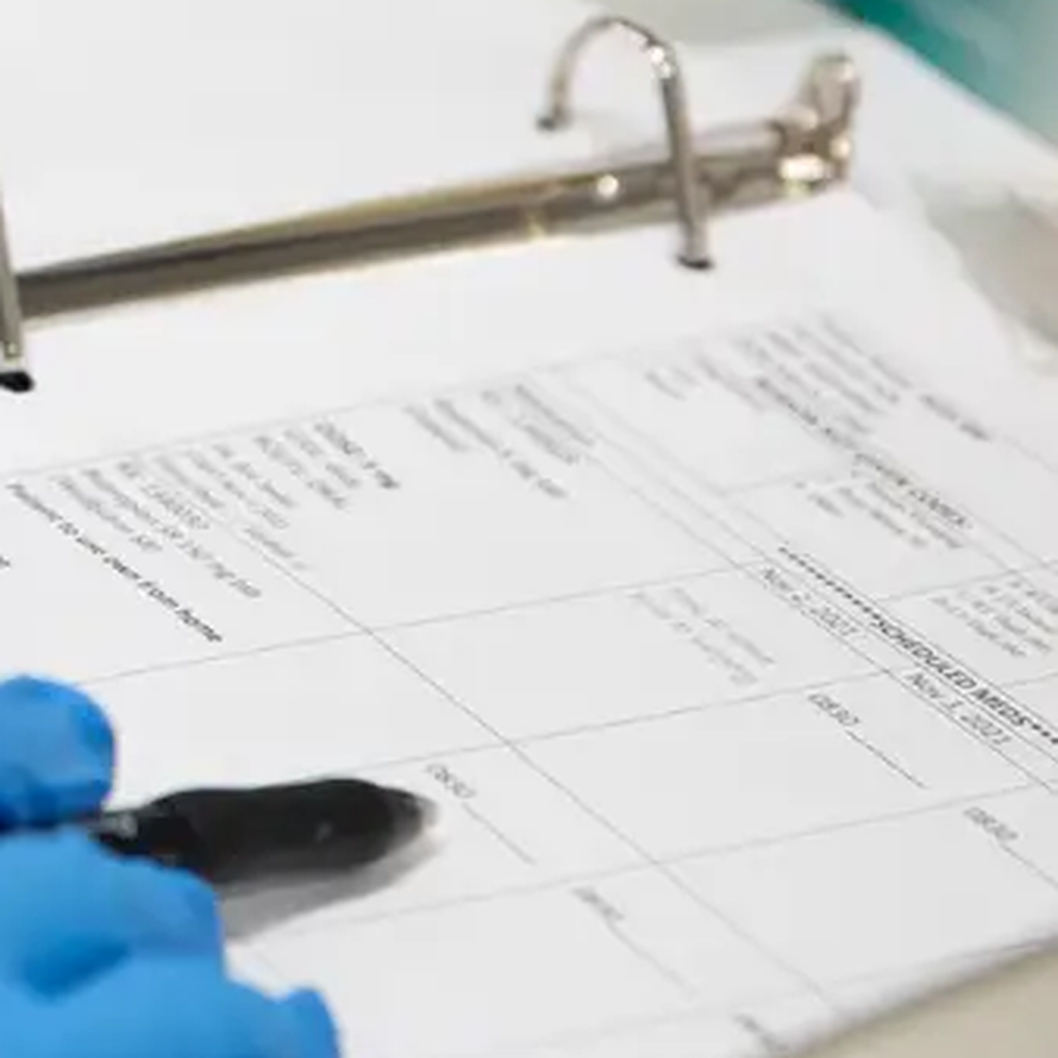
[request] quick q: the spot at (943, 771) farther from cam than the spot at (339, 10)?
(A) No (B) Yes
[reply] A
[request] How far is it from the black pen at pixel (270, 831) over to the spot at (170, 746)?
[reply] 2.5 cm
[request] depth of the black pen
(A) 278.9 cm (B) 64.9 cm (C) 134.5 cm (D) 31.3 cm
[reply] B
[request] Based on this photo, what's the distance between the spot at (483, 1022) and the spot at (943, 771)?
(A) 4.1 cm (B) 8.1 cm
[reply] B
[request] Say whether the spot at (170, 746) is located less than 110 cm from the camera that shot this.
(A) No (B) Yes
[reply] B
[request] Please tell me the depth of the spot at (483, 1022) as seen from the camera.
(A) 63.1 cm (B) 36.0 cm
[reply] A
